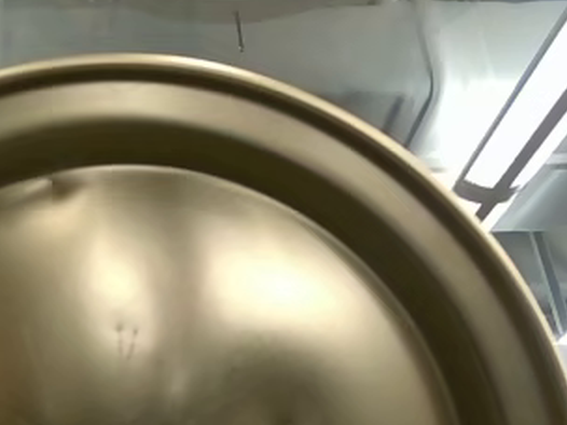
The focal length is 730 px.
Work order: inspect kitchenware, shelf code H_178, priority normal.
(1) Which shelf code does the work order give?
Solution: H_178
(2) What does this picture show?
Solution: It shows a close view of a round, gold-coloured metal object with a raised rim, in front of a greyish background with a bright light at the right.
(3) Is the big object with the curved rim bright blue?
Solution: No, it's a dull gold colour.
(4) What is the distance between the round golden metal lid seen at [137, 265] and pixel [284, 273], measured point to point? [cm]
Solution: Roughly 3.1 cm.
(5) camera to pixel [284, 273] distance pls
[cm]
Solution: Roughly 15.5 cm.
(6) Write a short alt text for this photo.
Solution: A shiny, gold-toned round metal object fills most of a close-up view, with bright lights behind it.
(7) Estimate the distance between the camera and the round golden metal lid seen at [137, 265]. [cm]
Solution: Roughly 15.1 cm.
